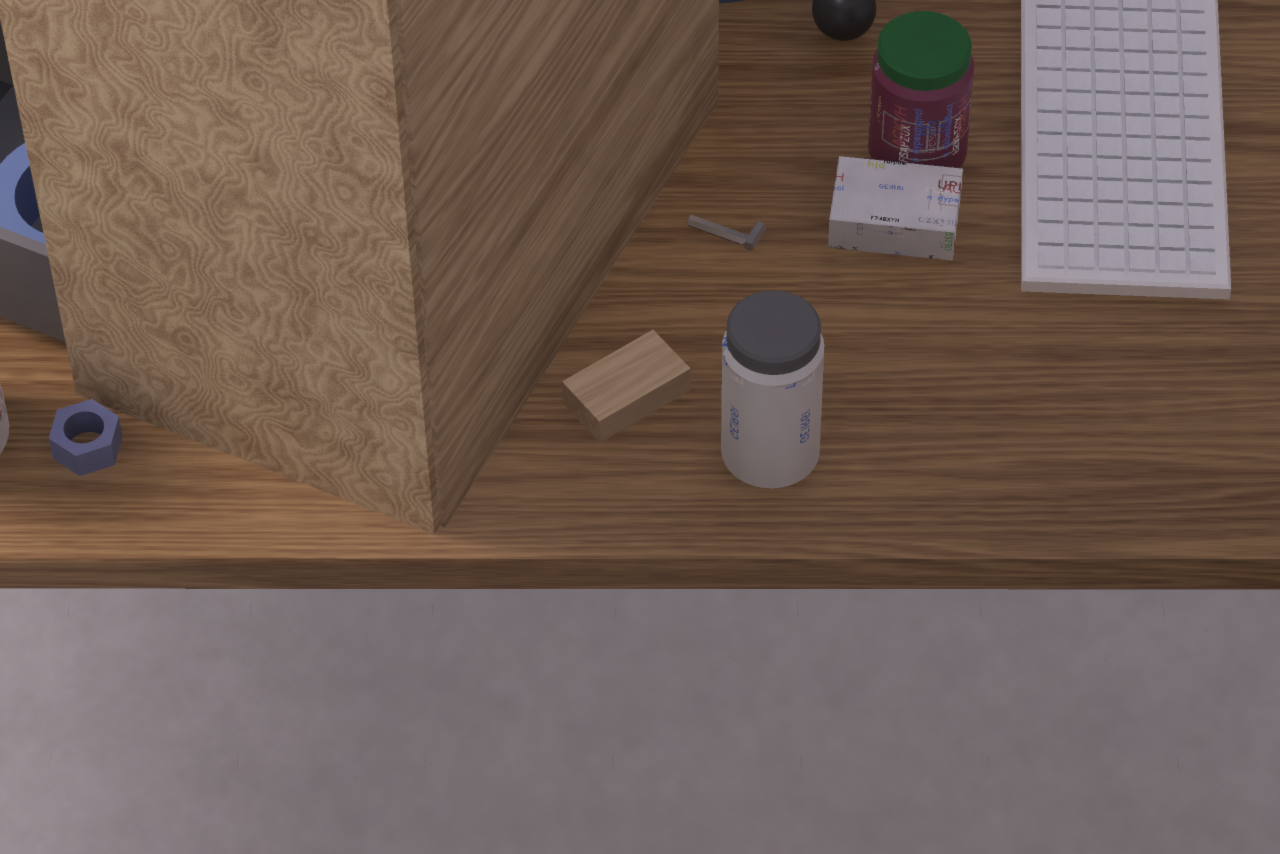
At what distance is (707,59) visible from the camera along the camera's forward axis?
8.040 ft

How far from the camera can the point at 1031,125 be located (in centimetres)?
247.0

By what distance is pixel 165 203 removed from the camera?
84.96 inches

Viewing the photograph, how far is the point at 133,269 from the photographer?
2.223 metres

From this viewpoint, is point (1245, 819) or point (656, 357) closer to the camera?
point (656, 357)

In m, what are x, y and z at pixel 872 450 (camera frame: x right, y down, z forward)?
(0.142, 0.014, 2.324)

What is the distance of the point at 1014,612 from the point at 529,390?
1.150 metres

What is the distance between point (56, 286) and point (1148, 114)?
71.5cm

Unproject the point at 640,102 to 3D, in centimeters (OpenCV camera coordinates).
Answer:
(0.0, -20.0, 235.5)

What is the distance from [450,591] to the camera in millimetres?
3431

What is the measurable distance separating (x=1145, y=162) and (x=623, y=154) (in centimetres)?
34.5

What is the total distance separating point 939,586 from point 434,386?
33.7 cm

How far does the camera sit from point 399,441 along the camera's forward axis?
2.230 meters

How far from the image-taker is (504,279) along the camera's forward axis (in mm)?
2235

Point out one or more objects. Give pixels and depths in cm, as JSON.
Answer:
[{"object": "keyboard", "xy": [1123, 149], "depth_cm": 245.6}, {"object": "nut", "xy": [83, 423], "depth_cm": 233.2}]

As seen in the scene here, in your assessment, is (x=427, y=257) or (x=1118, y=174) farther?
(x=1118, y=174)

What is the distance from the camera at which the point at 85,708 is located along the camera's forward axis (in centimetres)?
335.6

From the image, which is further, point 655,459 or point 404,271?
point 655,459
